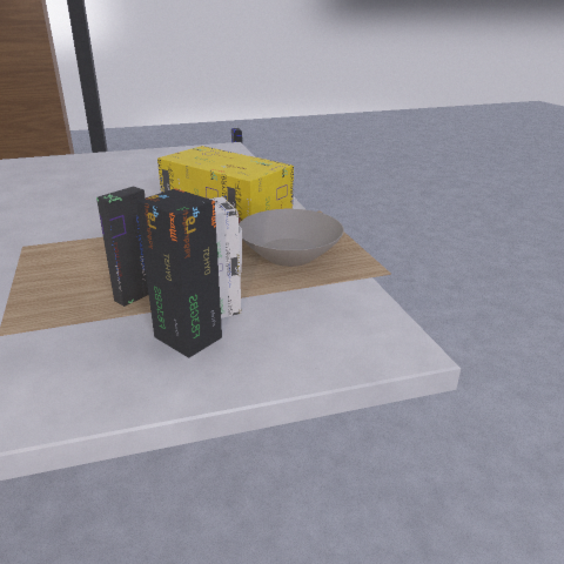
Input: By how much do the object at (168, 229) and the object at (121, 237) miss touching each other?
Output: 7.0 centimeters
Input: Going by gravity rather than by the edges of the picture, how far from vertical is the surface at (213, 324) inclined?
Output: 0°
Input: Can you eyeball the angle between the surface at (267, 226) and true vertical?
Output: 43°
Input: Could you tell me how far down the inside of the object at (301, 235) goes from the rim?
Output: 3.2 centimeters
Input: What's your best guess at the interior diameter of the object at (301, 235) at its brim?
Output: 13.3 centimeters
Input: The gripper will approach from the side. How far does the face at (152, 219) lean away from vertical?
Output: 0°
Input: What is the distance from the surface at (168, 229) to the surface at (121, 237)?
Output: 12.4 centimeters
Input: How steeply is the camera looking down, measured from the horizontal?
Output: 29°
